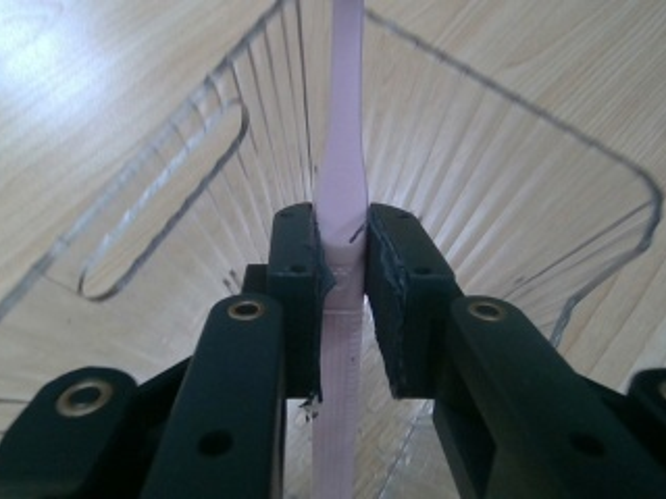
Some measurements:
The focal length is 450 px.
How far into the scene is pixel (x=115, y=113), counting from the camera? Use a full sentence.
Seen from the camera, pixel (x=115, y=113) lies at a depth of 0.228 m.

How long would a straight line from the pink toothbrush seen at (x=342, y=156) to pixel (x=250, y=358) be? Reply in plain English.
Straight-line distance, the pink toothbrush seen at (x=342, y=156) to pixel (x=250, y=358): 0.052 m.

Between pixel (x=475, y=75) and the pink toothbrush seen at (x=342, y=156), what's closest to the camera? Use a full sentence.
Of pixel (x=475, y=75) and the pink toothbrush seen at (x=342, y=156), the one in front from the camera's view is the pink toothbrush seen at (x=342, y=156).

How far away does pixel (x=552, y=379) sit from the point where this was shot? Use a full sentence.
Pixel (x=552, y=379) lies at roughly 0.063 m from the camera.

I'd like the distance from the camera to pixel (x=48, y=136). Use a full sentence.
From where the picture was taken, pixel (x=48, y=136) is about 0.222 m away.

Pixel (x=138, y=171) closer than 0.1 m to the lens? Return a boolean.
false

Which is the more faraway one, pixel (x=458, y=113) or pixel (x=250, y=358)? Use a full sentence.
Seen from the camera, of pixel (x=458, y=113) and pixel (x=250, y=358) the further one is pixel (x=458, y=113).

